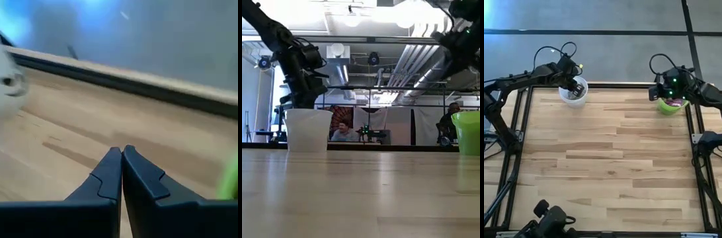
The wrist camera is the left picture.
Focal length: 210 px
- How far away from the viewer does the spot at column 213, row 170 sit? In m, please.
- ~0.29 m.
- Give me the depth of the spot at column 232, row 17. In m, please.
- ~1.43 m.
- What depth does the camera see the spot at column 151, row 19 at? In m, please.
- ~1.63 m.
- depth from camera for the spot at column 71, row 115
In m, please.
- ~0.39 m.
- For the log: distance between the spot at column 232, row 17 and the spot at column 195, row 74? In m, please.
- ~0.48 m.
